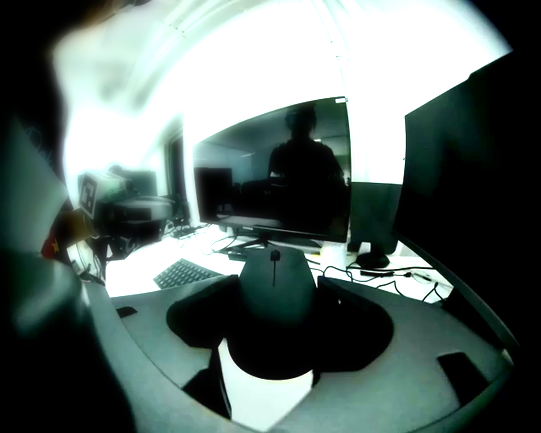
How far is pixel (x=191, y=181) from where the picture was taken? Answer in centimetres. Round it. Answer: Around 83 cm
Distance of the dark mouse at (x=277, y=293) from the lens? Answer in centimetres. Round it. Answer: Around 9 cm
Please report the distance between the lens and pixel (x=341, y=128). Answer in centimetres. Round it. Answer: Around 24 cm
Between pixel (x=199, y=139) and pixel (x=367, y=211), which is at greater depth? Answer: Pixel (x=199, y=139)
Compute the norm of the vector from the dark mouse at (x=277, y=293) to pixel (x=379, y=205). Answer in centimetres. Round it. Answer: Around 40 cm
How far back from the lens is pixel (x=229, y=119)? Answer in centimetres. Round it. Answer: Around 62 cm
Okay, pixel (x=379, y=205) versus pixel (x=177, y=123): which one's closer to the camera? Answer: Pixel (x=379, y=205)
